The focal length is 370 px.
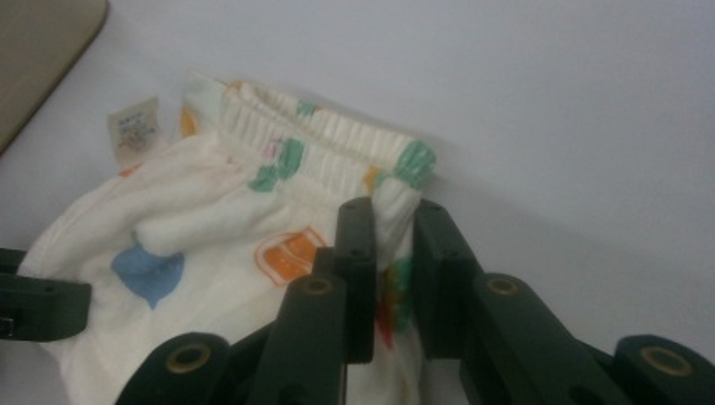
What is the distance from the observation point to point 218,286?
4.49 inches

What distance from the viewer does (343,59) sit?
16.3 cm

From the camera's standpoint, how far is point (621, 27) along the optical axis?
12.3 centimetres

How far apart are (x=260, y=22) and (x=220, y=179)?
11.3 centimetres

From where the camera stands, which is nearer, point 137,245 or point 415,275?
point 415,275

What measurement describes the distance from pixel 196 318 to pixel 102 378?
40mm

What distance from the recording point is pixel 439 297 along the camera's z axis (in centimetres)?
7.4

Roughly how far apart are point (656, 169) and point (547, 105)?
3.7 centimetres

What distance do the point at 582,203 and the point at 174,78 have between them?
0.206m

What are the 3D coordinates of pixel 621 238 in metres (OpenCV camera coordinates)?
(0.074, 0.010, 0.102)

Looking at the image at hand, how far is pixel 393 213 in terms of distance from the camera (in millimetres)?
88

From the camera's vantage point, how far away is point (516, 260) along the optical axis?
0.110m

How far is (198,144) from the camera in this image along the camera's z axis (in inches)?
5.37

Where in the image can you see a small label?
[134, 127]

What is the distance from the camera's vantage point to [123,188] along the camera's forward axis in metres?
0.133

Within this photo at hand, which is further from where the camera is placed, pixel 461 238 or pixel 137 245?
pixel 137 245

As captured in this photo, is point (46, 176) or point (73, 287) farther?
point (46, 176)

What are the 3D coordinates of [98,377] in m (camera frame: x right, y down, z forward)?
(-0.084, 0.057, 0.119)
